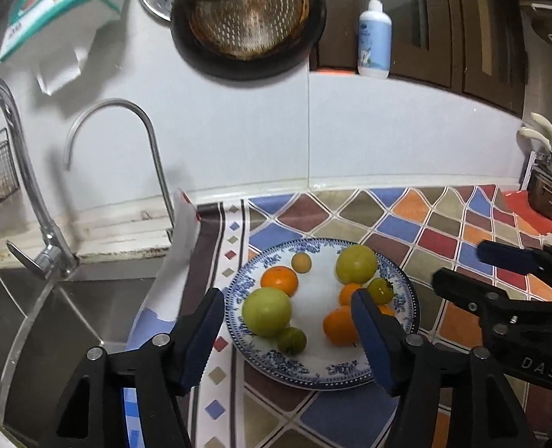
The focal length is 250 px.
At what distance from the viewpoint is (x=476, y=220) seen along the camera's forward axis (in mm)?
399

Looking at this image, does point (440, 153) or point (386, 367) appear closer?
point (386, 367)

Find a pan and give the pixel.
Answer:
(249, 19)

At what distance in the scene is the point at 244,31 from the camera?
252 millimetres

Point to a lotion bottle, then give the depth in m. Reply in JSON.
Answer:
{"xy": [375, 35], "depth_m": 0.302}

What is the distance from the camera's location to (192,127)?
358 mm

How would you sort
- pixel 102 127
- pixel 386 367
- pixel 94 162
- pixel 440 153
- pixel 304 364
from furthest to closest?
pixel 440 153, pixel 94 162, pixel 102 127, pixel 304 364, pixel 386 367

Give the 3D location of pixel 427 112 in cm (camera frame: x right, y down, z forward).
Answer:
(29.3, -22.2, 37.6)

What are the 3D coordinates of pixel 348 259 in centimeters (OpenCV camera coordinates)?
(8.3, 4.1, 27.1)

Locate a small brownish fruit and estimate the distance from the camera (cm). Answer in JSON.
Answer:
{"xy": [301, 263], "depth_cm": 30.3}

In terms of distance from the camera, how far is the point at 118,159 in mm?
363

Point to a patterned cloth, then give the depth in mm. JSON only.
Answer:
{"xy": [406, 226], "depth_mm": 393}

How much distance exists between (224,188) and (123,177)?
0.197m

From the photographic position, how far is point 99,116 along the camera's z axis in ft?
1.034

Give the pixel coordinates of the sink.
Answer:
(51, 317)

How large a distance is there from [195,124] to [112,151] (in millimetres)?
165

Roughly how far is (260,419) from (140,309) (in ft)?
0.597

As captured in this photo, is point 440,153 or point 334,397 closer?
point 334,397

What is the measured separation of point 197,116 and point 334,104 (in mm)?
223

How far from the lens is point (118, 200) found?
1.325 ft

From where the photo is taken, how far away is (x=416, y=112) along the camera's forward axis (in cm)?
37.7

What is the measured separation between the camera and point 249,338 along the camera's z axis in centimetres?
22.3
